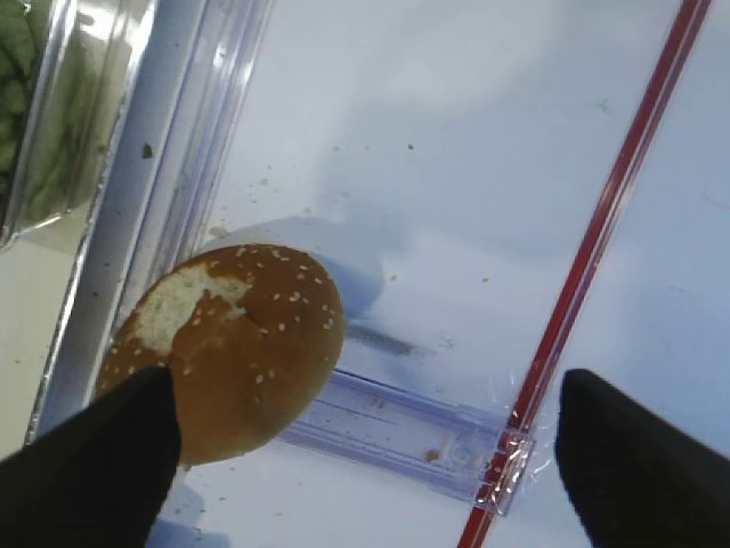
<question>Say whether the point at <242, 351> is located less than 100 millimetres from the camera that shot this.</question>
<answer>no</answer>
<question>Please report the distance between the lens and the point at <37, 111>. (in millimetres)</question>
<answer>The camera is 185 millimetres from the point at <37, 111>.</answer>
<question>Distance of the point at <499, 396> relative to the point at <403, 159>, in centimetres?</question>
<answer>11.4 centimetres or so.</answer>
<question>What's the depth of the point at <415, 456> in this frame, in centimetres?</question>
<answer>25.3 centimetres or so.</answer>
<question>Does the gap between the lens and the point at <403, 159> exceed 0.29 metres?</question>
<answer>no</answer>
